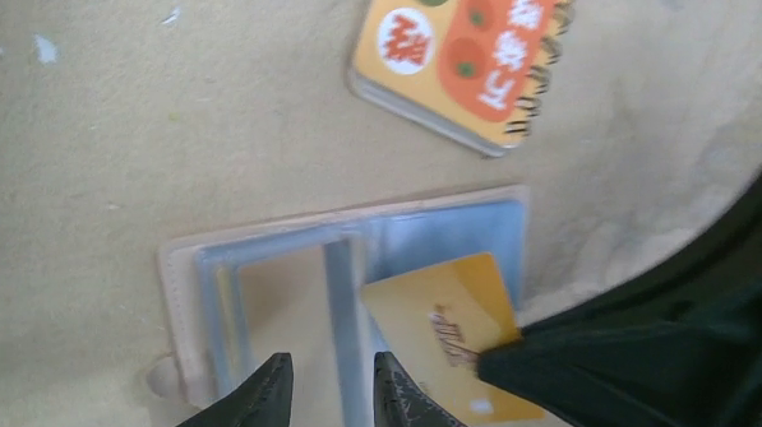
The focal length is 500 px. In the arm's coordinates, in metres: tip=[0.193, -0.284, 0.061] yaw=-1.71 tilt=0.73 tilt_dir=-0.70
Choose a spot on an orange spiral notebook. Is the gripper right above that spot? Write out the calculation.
Orange spiral notebook: pixel (457, 51)
Spot straight below the gripper: (281, 316)
Error right in the image ≈ 0.067 m
Error up in the image ≈ 0.099 m
Image right, in the arm's axes = (cos(yaw), sin(yaw)) = (cos(-1.71), sin(-1.71)) = (-0.139, -0.990)
Image up, in the arm's axes = (-sin(yaw), cos(yaw)) = (0.990, -0.139)
Move = error right · image right + error up · image up = 0.067 · (-0.139, -0.990) + 0.099 · (0.990, -0.139) = (0.089, -0.080) m
New position = tip + move = (0.193, -0.284) + (0.089, -0.080) = (0.282, -0.364) m
Distance to move = √(0.089² + (-0.080)²) = 0.120 m
Lined up (within 0.02 m)? 0.120 ≥ 0.02, so no
